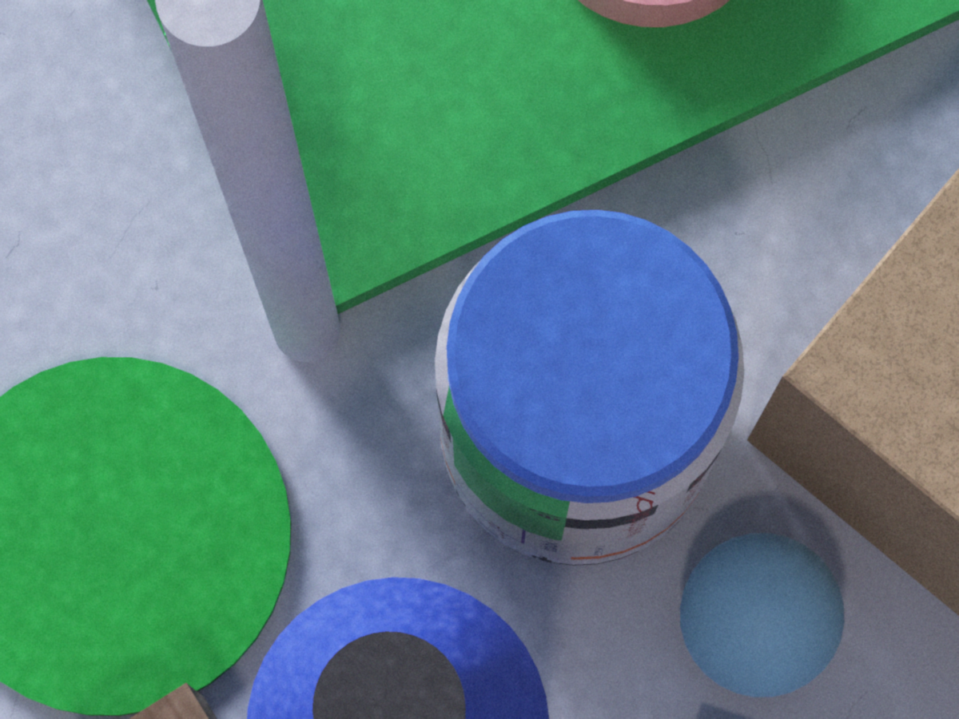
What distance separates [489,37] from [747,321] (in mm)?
106

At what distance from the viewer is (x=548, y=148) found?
764mm

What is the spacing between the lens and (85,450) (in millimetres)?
755

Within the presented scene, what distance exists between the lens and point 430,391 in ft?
2.500

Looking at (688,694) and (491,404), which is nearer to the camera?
(491,404)

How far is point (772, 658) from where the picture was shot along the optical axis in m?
0.709

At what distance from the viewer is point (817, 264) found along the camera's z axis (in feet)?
2.522

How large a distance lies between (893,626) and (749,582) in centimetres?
6.0

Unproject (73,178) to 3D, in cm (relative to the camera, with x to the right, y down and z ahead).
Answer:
(-11.3, -5.0, 77.4)

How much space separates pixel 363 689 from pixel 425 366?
0.226 metres

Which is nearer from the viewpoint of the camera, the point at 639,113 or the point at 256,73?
the point at 256,73

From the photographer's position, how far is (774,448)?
74.1cm

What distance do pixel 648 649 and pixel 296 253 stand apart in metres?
0.169

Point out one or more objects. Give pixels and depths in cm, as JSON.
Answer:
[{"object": "coaster", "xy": [132, 534], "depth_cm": 75.0}]

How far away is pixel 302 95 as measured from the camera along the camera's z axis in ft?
2.516

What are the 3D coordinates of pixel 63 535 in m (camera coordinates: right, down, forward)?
(-0.112, 0.047, 0.750)

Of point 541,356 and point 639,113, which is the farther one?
point 639,113

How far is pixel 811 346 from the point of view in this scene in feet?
2.196
